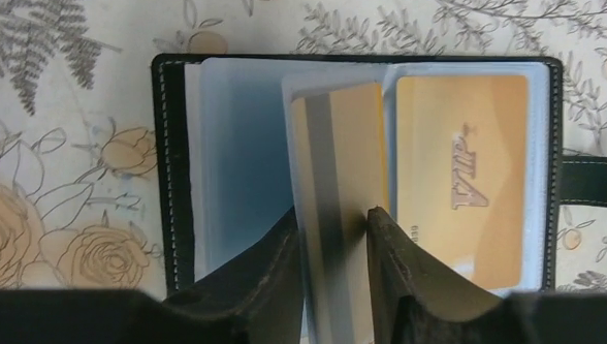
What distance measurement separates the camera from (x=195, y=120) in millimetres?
145

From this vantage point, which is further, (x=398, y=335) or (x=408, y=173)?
(x=408, y=173)

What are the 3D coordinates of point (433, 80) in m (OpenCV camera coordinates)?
(0.047, -0.033, 0.158)

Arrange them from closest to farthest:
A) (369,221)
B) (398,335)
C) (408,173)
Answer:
(398,335)
(369,221)
(408,173)

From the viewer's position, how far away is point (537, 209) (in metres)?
0.173

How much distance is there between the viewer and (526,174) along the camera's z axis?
16.9 cm

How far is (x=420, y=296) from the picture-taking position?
0.074 metres

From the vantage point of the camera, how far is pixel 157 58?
153 millimetres

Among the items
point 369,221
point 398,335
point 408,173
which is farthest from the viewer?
point 408,173

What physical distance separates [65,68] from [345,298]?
11.6 cm

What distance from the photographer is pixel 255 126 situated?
0.146 m

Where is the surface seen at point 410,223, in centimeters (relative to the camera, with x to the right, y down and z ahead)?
(4.0, 1.9, 16.4)

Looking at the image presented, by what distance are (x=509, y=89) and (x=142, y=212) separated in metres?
0.141

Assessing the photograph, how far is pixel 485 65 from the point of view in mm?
162

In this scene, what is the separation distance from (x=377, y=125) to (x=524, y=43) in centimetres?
8.0

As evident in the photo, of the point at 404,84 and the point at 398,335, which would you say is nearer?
the point at 398,335

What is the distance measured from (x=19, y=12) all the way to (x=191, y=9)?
5.2 centimetres

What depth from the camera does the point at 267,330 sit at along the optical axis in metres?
0.073

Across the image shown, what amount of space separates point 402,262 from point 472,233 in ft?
0.289

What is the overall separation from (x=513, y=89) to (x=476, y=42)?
24 millimetres

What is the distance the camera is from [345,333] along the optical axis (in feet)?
0.455

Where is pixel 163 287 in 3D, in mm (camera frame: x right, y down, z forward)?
(-50, 41, 164)
